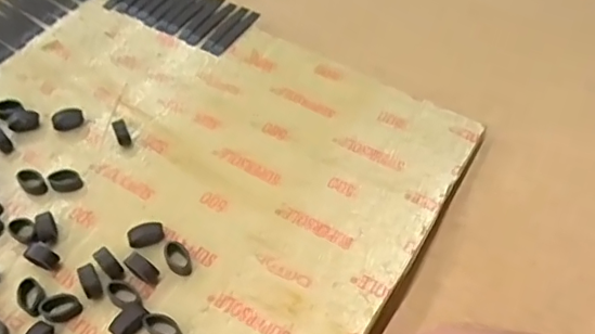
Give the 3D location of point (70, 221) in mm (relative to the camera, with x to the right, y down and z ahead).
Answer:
(-147, 36, 402)

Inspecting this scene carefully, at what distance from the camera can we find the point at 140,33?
20.31 inches

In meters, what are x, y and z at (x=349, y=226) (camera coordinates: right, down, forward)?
(0.033, 0.038, 0.395)

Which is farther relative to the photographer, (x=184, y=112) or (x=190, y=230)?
(x=184, y=112)

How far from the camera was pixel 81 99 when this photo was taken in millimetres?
478

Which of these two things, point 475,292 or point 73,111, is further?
point 73,111

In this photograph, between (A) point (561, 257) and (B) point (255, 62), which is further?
(B) point (255, 62)

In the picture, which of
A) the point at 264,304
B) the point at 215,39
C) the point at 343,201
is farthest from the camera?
the point at 215,39

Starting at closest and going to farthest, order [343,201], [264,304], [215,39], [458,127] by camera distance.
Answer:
[264,304]
[343,201]
[458,127]
[215,39]

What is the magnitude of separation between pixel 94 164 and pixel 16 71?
12.8 centimetres

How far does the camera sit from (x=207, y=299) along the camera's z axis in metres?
0.37

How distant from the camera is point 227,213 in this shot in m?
0.41

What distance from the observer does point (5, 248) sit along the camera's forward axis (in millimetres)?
391

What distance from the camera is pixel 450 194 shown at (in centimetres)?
41.2

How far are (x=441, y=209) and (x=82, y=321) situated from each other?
0.760 feet

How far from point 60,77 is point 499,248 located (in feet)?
1.16

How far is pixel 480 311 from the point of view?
14.81 inches

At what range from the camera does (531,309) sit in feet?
1.23

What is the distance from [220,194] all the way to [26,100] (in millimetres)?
182

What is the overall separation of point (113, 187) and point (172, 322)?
4.47 inches

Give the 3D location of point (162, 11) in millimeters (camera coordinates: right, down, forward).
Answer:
(-115, -132, 527)

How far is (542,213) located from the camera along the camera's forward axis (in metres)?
0.41

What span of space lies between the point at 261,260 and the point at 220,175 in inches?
2.93
